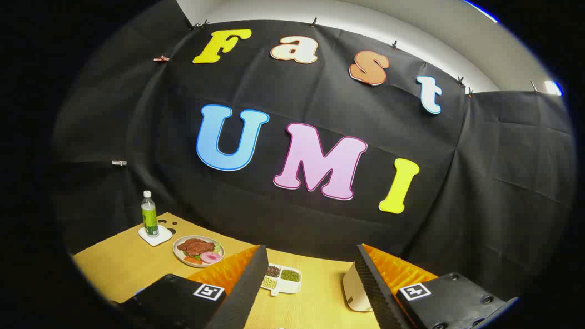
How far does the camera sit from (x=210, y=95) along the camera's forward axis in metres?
0.851

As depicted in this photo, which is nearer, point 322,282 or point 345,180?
point 322,282

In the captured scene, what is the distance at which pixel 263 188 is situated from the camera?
0.830 m

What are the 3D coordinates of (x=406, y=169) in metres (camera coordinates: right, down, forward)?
(0.583, 0.023, 0.811)

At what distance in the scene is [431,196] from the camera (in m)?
0.798

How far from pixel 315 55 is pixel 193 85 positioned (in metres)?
0.709

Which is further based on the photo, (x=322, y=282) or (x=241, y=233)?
(x=241, y=233)

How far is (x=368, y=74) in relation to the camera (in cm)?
81.1

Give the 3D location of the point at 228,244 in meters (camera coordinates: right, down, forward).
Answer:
(-0.298, 0.403, 0.711)

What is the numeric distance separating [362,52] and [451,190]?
1084mm

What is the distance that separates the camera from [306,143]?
821 millimetres

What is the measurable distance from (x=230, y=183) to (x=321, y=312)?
0.726 metres

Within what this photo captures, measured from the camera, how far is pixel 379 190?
811 millimetres

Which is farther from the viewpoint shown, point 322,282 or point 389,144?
point 389,144

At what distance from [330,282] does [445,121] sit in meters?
1.168

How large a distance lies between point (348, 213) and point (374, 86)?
76.7cm

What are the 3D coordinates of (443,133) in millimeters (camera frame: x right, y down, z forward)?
(875, -236, 790)

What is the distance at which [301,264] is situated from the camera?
648 millimetres

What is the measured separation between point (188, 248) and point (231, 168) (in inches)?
18.04

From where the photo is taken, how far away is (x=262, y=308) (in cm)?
35.5

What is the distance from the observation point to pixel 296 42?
2.754 feet
